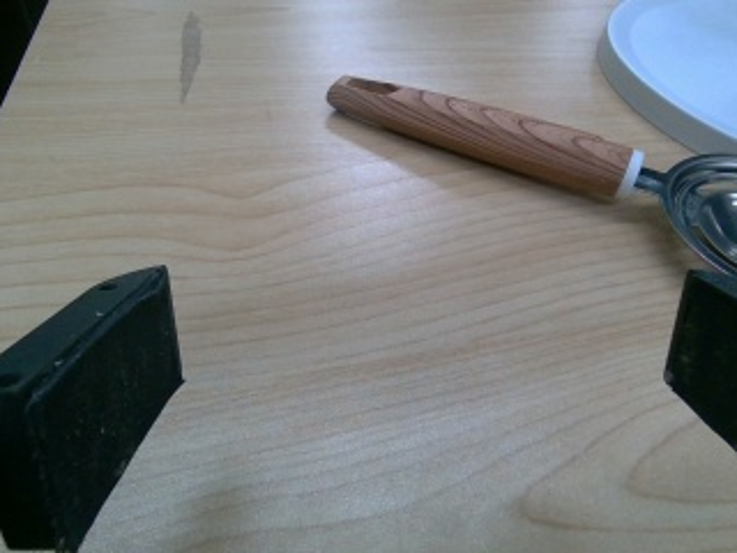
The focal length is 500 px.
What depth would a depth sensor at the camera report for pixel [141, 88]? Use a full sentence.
Pixel [141, 88] appears at a camera distance of 8.5 inches.

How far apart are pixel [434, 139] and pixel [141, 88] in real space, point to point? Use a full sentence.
The real-world distance between pixel [434, 139] and pixel [141, 88] is approximately 5.1 inches.

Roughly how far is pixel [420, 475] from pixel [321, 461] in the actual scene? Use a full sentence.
Pixel [420, 475] and pixel [321, 461] sit about 0.9 inches from each other.

